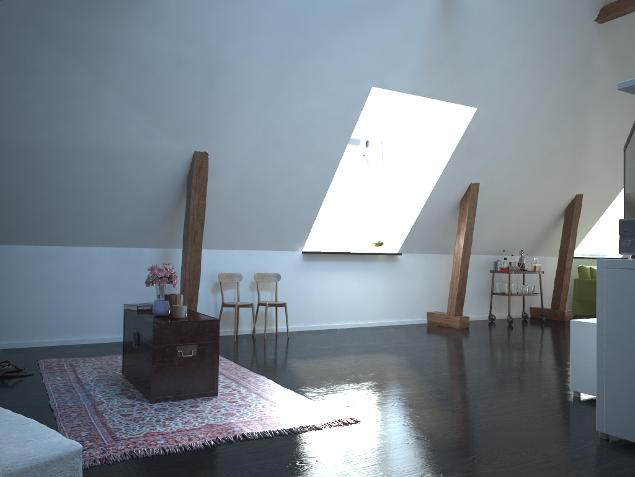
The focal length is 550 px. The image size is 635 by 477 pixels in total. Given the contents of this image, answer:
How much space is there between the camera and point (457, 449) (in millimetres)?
2620

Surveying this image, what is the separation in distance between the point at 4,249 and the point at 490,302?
20.1 ft

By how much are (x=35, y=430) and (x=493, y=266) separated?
769 cm

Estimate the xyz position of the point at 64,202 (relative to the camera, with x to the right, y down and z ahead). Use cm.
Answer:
(-231, -33, 502)

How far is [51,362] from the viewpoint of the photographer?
4.42 metres

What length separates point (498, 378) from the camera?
13.7 feet

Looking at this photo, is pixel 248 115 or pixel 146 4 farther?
pixel 248 115

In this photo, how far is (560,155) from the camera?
7.28 meters

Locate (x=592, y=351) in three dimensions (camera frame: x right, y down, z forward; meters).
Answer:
(1.79, 0.73, 3.57)

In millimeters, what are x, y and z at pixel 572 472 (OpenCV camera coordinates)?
(1097, 1006, 2370)

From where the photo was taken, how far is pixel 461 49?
556 cm

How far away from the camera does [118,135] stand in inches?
189

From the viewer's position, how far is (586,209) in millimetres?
8378

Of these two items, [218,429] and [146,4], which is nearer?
[218,429]

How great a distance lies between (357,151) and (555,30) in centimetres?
729

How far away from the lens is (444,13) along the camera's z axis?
5.22 meters

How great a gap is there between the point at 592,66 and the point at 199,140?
15.2 ft

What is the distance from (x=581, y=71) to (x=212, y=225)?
4605 mm

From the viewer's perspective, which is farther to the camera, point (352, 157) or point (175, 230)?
point (352, 157)

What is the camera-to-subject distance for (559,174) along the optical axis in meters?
7.55

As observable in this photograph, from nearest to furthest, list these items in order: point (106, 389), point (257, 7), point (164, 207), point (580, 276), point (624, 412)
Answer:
point (624, 412) → point (106, 389) → point (257, 7) → point (164, 207) → point (580, 276)

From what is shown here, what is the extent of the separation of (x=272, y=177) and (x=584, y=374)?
3.42m

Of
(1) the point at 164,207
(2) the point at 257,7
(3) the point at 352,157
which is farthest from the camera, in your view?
(3) the point at 352,157
